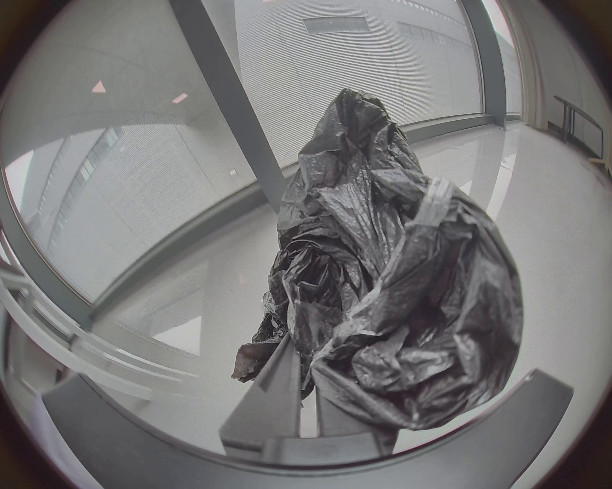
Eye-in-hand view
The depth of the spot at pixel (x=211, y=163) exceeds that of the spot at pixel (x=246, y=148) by 13.3 centimeters.
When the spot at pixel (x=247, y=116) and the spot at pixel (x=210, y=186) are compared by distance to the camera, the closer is the spot at pixel (x=247, y=116).
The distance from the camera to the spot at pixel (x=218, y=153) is 43.3 centimeters.
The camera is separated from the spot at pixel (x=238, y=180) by 50.7 centimeters.
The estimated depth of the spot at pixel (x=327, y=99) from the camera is 40.8 centimeters.
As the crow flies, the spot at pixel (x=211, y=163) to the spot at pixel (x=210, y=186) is 7.8 centimeters.
